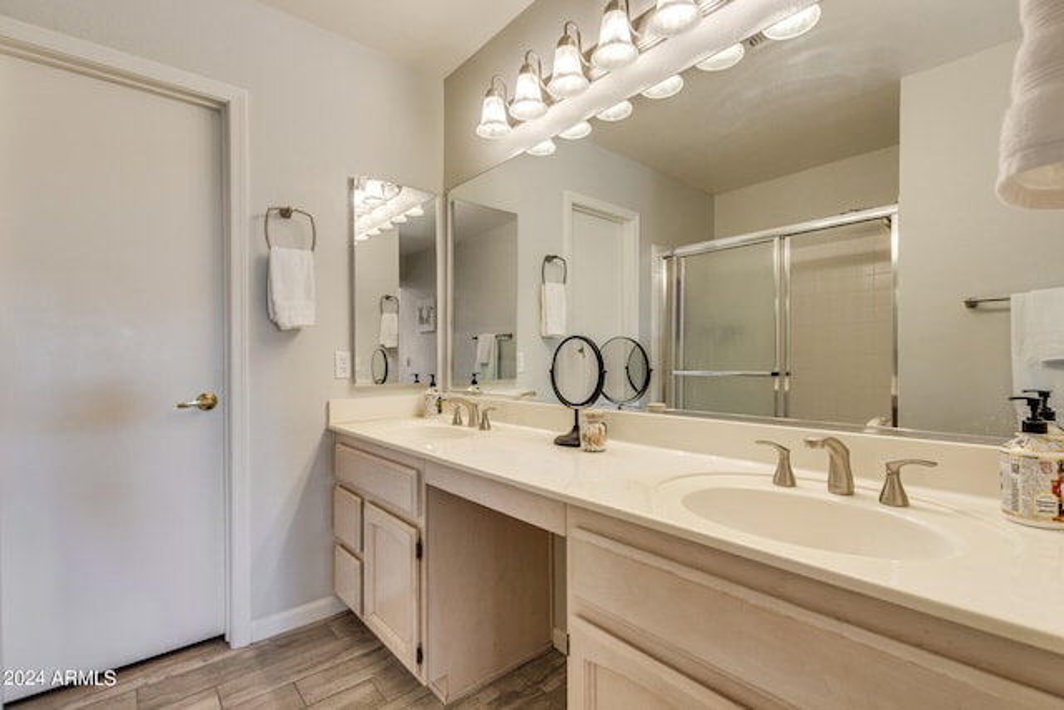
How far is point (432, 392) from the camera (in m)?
2.217
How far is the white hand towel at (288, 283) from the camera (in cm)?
181.2
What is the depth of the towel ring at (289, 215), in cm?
187.9
